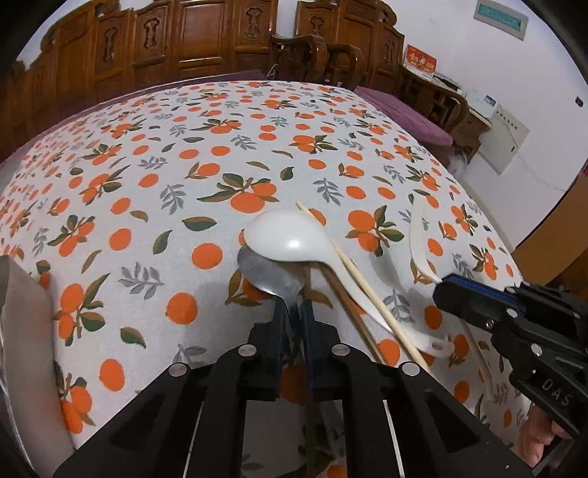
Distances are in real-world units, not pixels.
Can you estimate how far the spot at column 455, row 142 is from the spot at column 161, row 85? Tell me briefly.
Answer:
approx 163.1 cm
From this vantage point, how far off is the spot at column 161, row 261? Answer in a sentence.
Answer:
It's about 13.8 cm away.
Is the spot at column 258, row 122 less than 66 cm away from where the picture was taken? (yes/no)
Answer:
yes
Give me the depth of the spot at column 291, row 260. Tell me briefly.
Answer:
Depth: 14.4 cm.
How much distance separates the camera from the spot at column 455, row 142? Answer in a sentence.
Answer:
It's roughly 101.8 cm from the lens.
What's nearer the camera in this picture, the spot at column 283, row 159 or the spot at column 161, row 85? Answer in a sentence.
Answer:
The spot at column 283, row 159 is in front.
